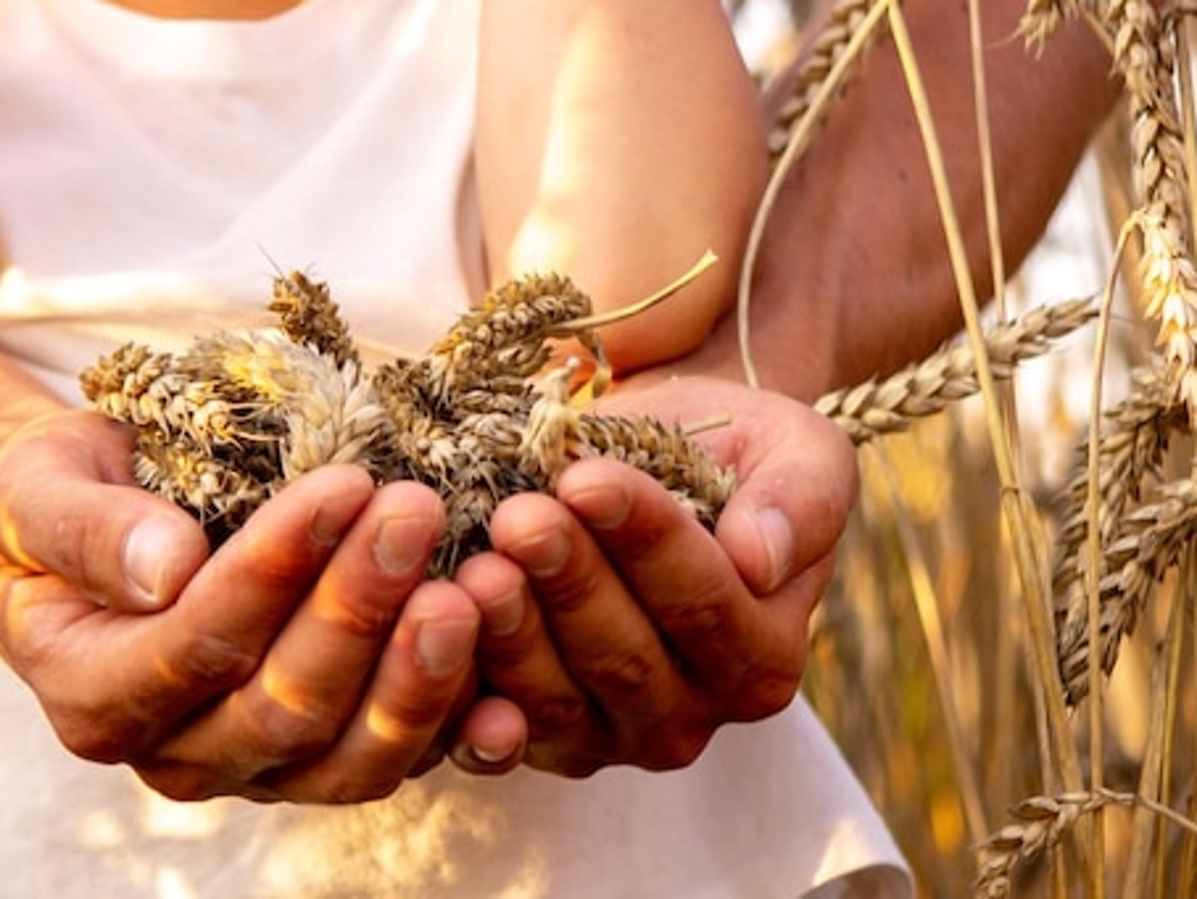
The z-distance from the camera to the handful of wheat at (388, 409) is 82 cm.
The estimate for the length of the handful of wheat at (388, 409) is 15 cm.
